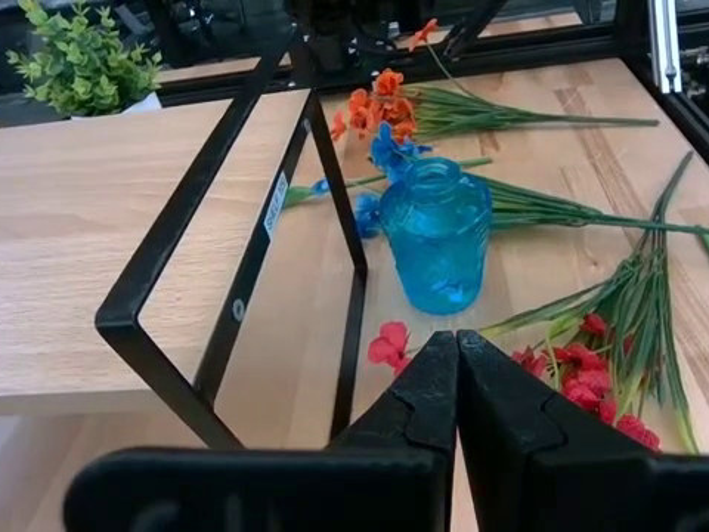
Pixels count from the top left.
(1) Relative to the photo, should the blue bloom near column 367, row 200 be pushed down or up so it arrives at the orange bloom near column 389, row 80?
Solution: Up
(2) From the camera's point of view, does the orange bloom near column 389, row 80 need to move closer or farther to get to the blue vase?
Solution: Closer
(3) Is the width of the blue vase under 100 mm? Write 1 for yes and 0 for no.
Solution: 1
